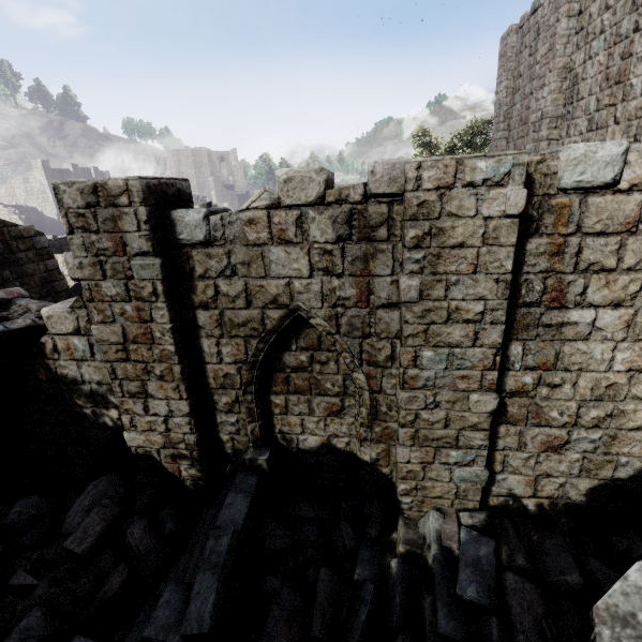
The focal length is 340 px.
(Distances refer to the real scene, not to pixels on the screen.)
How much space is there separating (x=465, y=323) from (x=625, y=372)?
246 cm

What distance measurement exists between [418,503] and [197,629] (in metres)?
3.46

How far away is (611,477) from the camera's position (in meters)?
5.34

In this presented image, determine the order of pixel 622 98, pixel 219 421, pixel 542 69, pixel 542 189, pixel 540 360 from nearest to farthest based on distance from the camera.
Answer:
pixel 542 189 → pixel 540 360 → pixel 219 421 → pixel 622 98 → pixel 542 69

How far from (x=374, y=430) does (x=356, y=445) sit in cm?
63

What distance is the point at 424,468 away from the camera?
17.5 ft

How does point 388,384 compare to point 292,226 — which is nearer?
point 292,226

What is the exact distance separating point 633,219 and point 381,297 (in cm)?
313

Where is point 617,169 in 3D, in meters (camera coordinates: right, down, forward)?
(3.39, -1.73, 3.85)

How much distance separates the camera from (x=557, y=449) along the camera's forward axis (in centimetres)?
528

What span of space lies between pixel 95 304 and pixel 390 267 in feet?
14.3

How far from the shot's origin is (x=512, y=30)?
46.8ft

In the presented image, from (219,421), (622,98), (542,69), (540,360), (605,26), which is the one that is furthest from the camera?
(542,69)

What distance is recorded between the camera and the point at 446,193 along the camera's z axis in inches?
155

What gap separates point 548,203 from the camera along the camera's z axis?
13.5 feet

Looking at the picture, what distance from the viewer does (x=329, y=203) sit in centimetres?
448

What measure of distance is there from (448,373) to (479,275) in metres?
1.39

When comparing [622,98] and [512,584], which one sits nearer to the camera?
[512,584]

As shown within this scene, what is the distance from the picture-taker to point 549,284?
444 cm

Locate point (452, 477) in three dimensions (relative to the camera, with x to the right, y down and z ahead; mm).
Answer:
(2050, 2421, 5321)

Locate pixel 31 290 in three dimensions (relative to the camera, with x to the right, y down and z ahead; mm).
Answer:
(-11335, -1189, 13578)

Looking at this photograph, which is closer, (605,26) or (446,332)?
(446,332)

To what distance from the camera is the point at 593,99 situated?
9407 millimetres
